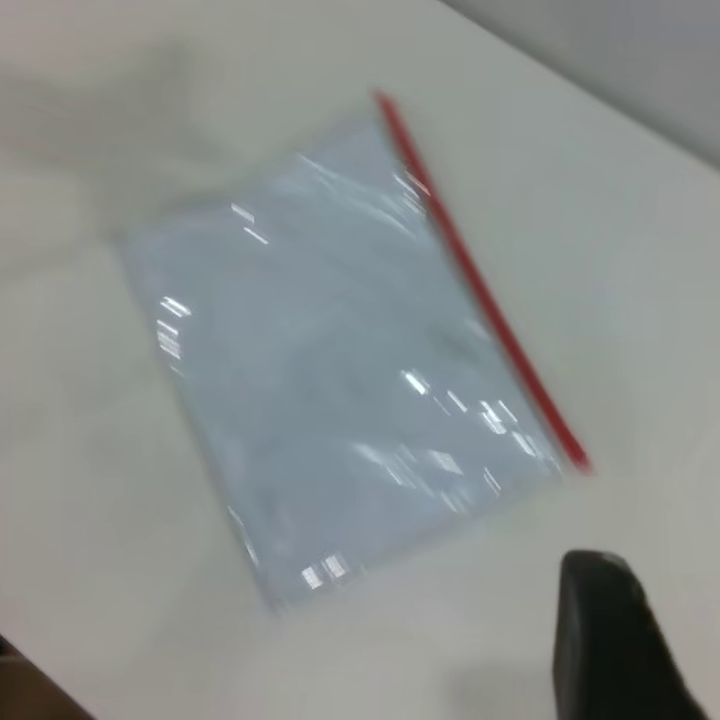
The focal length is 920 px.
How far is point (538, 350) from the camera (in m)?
0.648
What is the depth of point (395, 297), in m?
0.671
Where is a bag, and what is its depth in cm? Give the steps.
Position in the image: (323, 356)
Edges: (246, 180), (430, 536)
Apparent size = √((430 - 246)² + (536 - 180)²) = 401 px
True size ≈ 30.4 cm
Depth = focal length × true size / apparent size = 920 × 30.4 / 401 = 69.7 cm
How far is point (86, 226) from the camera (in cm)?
71.1
